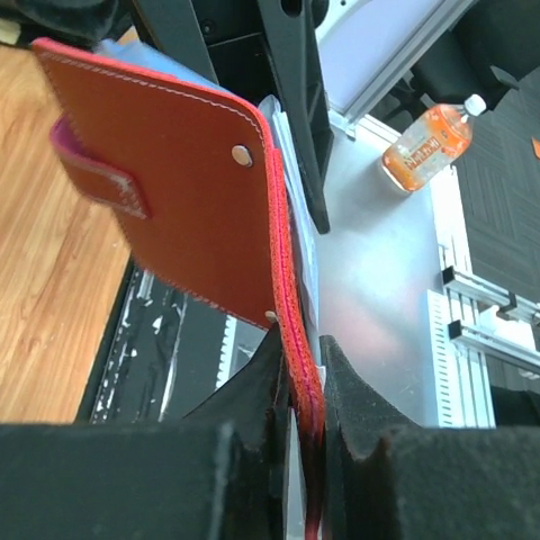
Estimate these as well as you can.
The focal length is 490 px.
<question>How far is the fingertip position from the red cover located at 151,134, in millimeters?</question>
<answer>72mm.</answer>
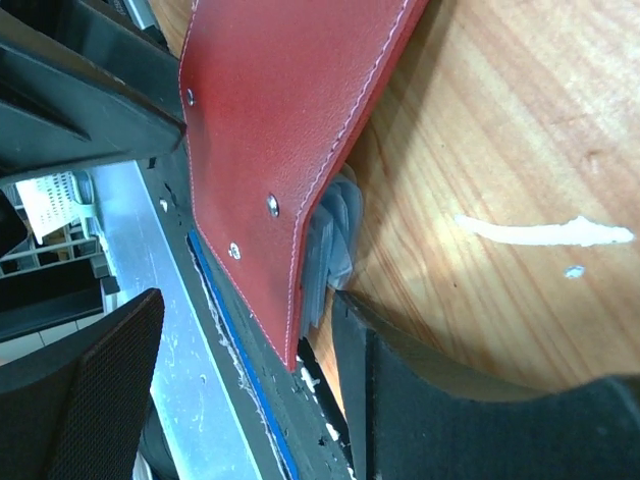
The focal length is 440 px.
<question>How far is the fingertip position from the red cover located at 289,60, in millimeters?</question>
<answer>76mm.</answer>
